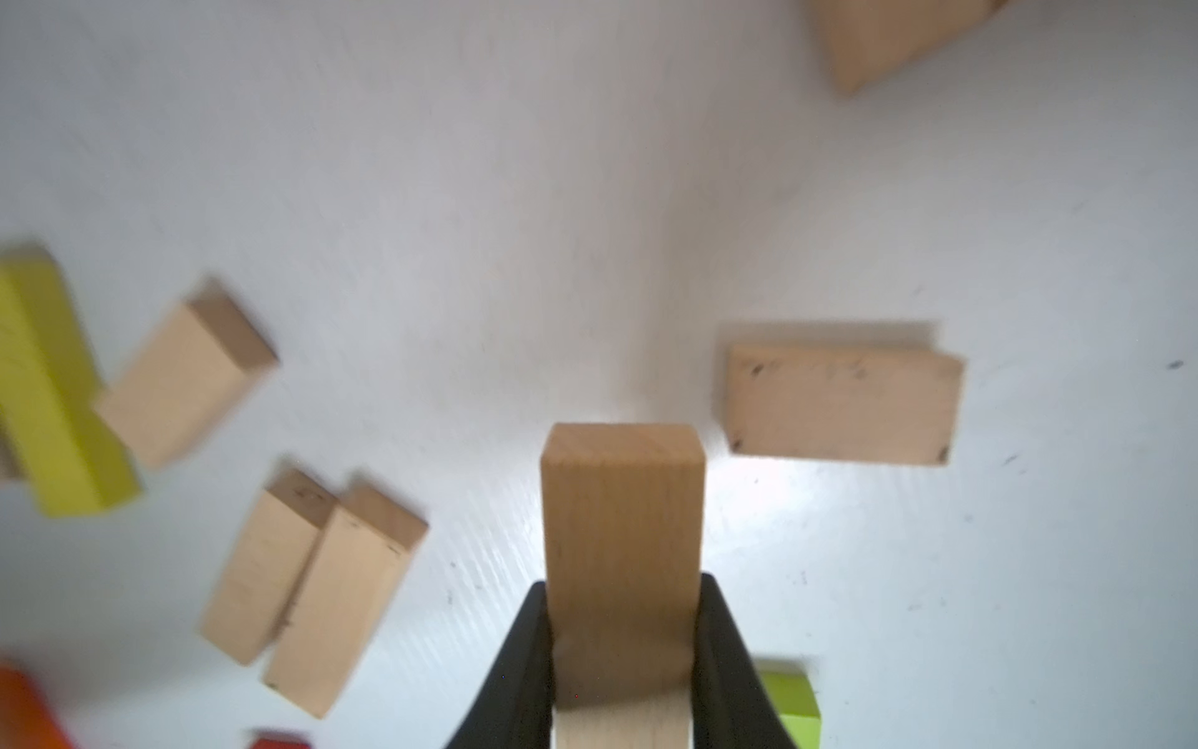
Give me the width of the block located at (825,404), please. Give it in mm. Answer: 30 millimetres wide.
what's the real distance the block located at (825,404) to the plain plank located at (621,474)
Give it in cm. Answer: About 7.5 centimetres apart.
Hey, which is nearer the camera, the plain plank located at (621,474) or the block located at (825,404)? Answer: The plain plank sits closer.
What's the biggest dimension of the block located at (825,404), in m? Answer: Looks like 0.061 metres.
